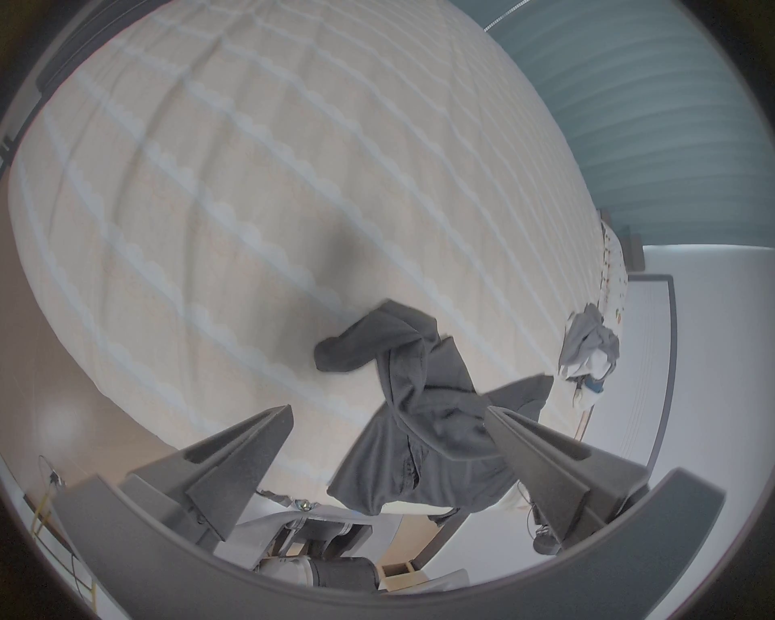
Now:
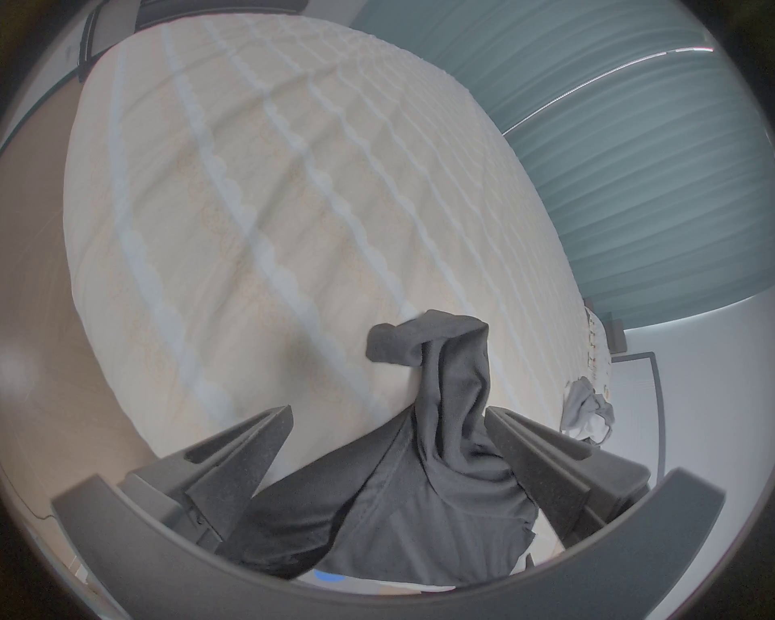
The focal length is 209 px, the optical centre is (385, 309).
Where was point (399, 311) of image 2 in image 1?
[339, 321]
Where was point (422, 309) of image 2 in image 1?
[368, 306]
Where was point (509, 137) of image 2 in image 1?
[495, 31]
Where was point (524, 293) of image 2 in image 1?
[511, 234]
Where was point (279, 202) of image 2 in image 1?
[193, 264]
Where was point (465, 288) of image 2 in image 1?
[420, 263]
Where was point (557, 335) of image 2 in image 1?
[558, 266]
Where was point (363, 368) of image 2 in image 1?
[314, 380]
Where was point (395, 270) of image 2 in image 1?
[326, 279]
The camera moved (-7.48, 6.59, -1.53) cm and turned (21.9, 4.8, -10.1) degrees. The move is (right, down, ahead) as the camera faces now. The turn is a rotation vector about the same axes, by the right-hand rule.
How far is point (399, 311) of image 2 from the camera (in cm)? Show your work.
Same point in image 1: (339, 321)
Lens distortion: small
Corrected for the turn = (339, 321) rotated by (-21.9, -4.8, 10.1) degrees = (306, 397)
Parallax in x = 306 - 399 = -93 px
Pixels from centre = 306 - 385 = -79 px
Depth = (focal length · move right - pixels from centre · move ahead) / parallax = (209 · (-7.48) - (-79) · (-1.53)) / (-93) = (-1563.32 - 120.87) / (-93) = -1684.19 / (-93) = 18.1 cm
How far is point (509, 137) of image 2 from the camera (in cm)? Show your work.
Same point in image 1: (495, 31)
Lens distortion: too large to triangulate
Depth ≈ 98.8 cm
